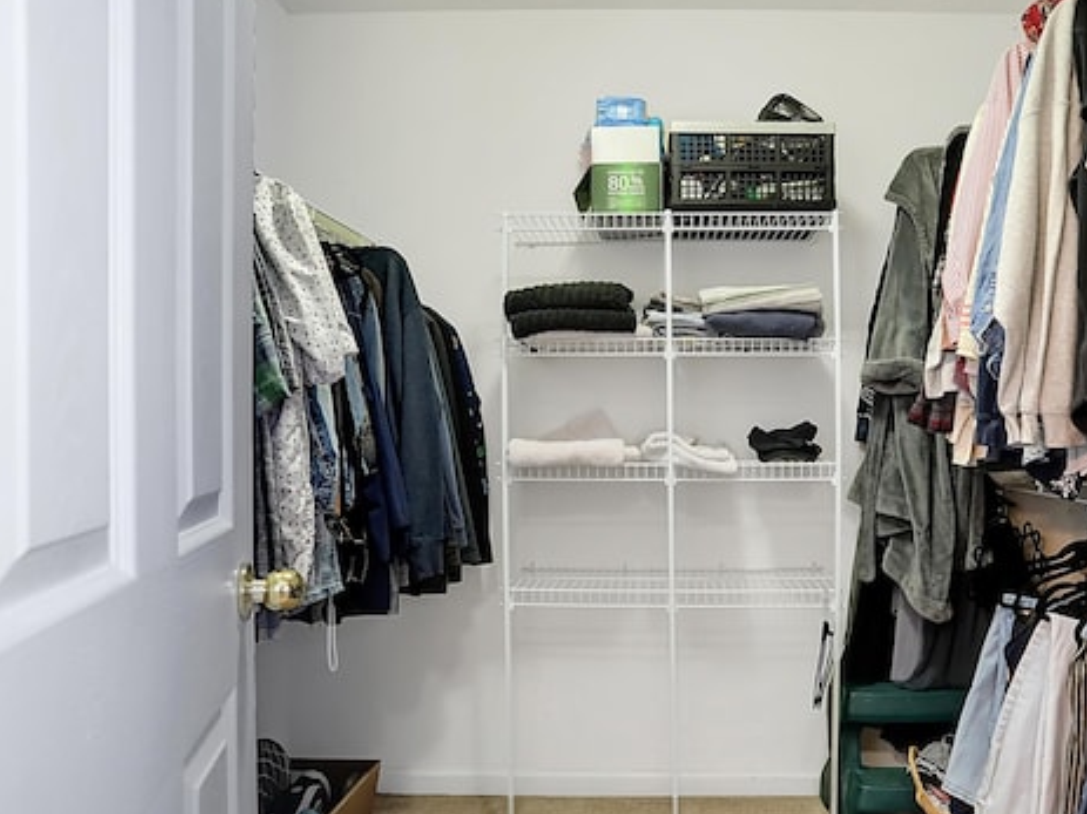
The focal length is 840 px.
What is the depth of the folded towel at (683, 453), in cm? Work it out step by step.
Opposite edges: (640, 444), (739, 465)
Actual span ≈ 28.3 cm
Apparent span = √((739 − 640)² + (465 − 444)²) = 101 px
Depth = focal length × actual span ÷ apparent span = 840 × 28.3 ÷ 101 = 235.4 cm
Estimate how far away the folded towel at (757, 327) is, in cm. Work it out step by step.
Opposite edges: (705, 325), (824, 325)
Actual span ≈ 32.6 cm
Apparent span = 824 − 705 = 119 px
Depth = focal length × actual span ÷ apparent span = 840 × 32.6 ÷ 119 = 230.1 cm
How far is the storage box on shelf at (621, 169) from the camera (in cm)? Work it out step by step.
Opposite edges: (627, 125), (627, 214)
Actual span ≈ 24.2 cm
Apparent span = 214 − 125 = 89 px
Depth = focal length × actual span ÷ apparent span = 840 × 24.2 ÷ 89 = 228.4 cm
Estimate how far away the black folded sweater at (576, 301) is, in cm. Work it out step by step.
Opposite edges: (503, 301), (633, 293)
Actual span ≈ 35.3 cm
Apparent span = √((633 − 503)² + (301 − 293)²) = 130 px
Depth = focal length × actual span ÷ apparent span = 840 × 35.3 ÷ 130 = 228.1 cm
